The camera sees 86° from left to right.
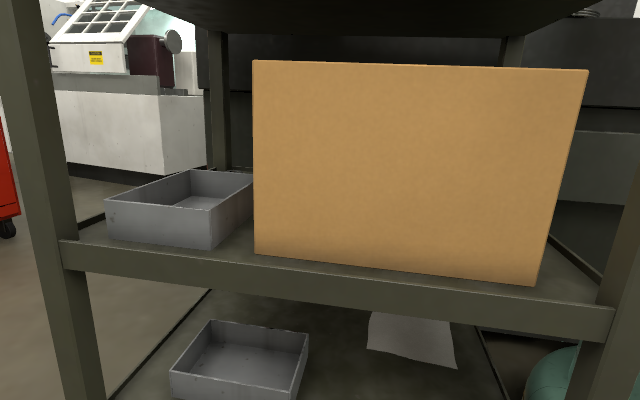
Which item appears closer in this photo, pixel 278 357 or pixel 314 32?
pixel 278 357

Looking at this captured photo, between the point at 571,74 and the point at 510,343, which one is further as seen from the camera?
the point at 510,343

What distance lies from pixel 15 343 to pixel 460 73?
4.297ft

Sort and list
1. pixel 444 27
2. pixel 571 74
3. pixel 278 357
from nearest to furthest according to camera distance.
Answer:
pixel 571 74 → pixel 444 27 → pixel 278 357

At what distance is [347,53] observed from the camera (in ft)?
2.98

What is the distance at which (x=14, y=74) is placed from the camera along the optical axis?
1.296ft

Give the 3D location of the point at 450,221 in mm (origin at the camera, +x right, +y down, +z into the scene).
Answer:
(157, 26, 411)

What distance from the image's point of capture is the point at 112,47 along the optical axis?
7.207 feet

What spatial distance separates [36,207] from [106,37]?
2331 millimetres

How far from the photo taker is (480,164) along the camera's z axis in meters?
0.39

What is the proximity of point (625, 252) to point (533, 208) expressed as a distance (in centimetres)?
9.2

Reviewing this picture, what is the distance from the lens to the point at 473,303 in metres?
0.38

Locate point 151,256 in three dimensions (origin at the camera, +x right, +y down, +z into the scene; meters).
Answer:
(-0.216, 0.073, 0.439)

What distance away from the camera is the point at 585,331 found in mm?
369

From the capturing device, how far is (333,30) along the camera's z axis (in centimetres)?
78.3

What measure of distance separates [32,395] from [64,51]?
2380mm

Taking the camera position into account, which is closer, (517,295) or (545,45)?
(517,295)

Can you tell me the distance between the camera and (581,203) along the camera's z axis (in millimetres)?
941

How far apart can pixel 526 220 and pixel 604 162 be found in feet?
2.21

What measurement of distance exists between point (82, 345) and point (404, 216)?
0.51 m

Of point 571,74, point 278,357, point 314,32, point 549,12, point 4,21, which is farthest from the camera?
point 314,32

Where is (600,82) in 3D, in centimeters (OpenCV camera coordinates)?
(68.2, -28.6, 83.1)

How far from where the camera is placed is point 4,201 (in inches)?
60.98
